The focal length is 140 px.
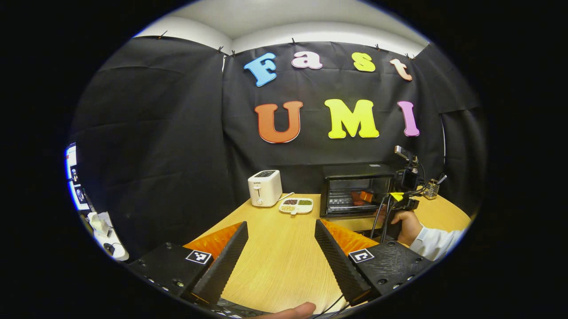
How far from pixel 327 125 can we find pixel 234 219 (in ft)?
2.493

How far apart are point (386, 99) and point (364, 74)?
0.266m

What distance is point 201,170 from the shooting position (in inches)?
28.22

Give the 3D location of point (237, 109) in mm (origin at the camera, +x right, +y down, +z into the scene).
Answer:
(-294, -393, 844)

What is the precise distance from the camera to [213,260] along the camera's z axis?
0.203 feet

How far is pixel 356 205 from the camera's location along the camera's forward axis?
0.490 metres

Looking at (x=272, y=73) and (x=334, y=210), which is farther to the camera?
(x=272, y=73)

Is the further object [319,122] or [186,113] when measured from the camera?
[319,122]

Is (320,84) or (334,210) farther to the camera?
(320,84)

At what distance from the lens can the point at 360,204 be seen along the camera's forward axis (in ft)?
1.594

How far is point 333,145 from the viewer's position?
0.806 m

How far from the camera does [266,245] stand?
35.9 cm

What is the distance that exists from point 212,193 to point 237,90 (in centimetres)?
79.3

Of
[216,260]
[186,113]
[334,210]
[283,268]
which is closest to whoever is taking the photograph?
[216,260]

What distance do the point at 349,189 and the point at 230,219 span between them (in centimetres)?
58.2

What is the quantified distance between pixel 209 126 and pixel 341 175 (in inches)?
30.16

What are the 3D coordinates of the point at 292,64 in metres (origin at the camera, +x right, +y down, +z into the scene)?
(0.073, -0.812, 0.802)

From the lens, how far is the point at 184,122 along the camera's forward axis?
23.91 inches

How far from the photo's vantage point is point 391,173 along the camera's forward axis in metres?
0.405

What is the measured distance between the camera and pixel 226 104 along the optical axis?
833mm

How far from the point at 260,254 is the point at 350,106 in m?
0.978

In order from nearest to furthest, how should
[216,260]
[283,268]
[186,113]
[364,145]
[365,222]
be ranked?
[216,260], [283,268], [365,222], [186,113], [364,145]

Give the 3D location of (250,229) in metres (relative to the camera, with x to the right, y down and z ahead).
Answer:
(-0.114, 0.278, 0.448)
